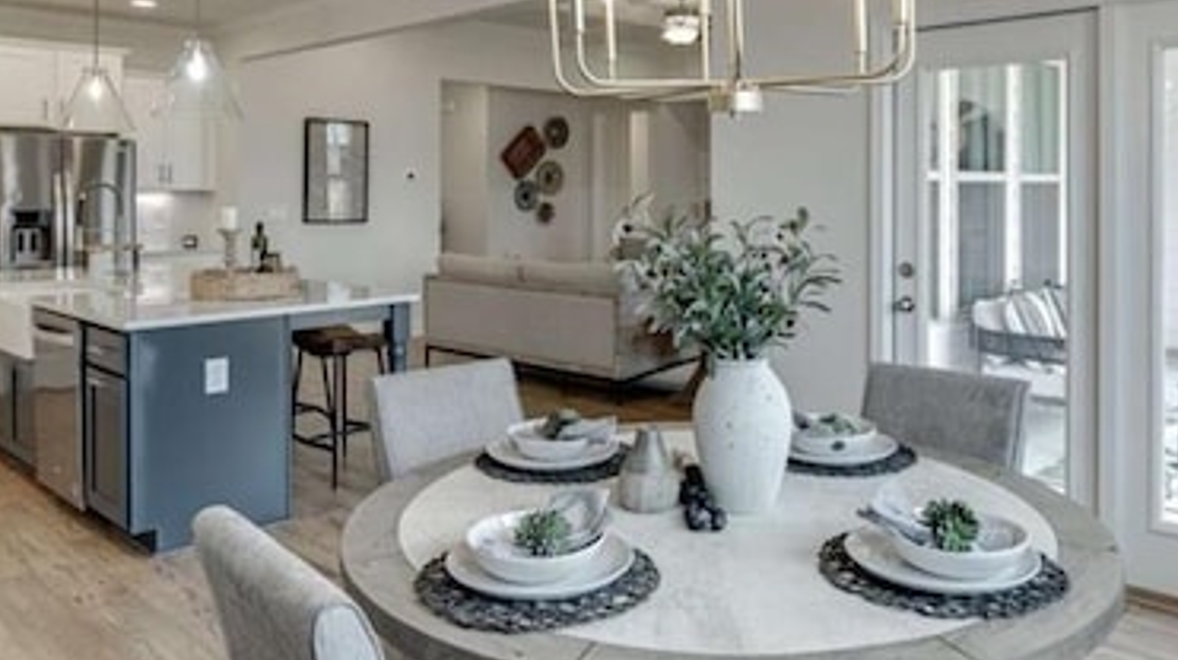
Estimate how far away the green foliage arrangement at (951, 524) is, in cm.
158.5
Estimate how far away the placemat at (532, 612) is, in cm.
147.9
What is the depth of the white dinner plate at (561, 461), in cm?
221.0
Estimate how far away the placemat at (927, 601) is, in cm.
150.0
